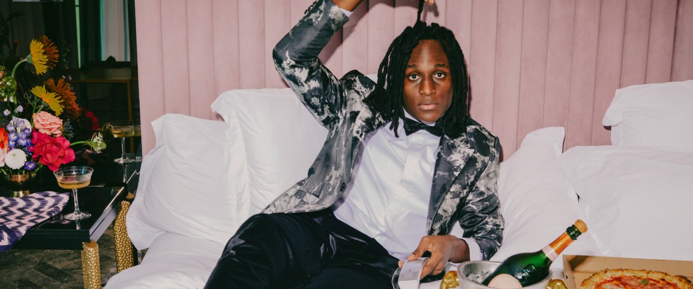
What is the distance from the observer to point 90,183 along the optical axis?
73.0 inches

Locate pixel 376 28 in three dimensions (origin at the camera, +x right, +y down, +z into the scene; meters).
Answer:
(0.11, -0.43, 1.82)

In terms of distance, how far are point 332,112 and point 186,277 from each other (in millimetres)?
643

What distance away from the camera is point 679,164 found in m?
1.40

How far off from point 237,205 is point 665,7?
5.54ft

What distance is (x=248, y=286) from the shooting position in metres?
1.07

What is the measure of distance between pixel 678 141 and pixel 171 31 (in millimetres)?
1782

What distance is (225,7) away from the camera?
180cm

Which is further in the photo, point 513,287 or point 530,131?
point 530,131

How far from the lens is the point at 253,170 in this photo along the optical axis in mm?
1611

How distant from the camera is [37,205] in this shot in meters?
1.59

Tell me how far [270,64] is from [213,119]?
0.31m

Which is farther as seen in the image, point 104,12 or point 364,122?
point 104,12

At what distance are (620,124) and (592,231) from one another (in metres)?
0.60

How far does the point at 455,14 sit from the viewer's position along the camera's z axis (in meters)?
1.81

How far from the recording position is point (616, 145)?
178 cm

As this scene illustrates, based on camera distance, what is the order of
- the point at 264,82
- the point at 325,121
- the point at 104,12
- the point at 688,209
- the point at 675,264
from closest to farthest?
1. the point at 675,264
2. the point at 688,209
3. the point at 325,121
4. the point at 264,82
5. the point at 104,12

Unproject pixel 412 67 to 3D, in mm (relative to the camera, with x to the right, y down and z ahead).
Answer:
(202, -237, 1505)

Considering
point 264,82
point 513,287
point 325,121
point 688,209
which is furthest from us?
point 264,82

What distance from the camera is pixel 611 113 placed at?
70.0 inches

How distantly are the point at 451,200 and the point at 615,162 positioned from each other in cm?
52

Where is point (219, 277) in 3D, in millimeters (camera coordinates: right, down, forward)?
(-275, 288, 1065)

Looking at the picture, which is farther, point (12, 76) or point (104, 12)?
point (104, 12)
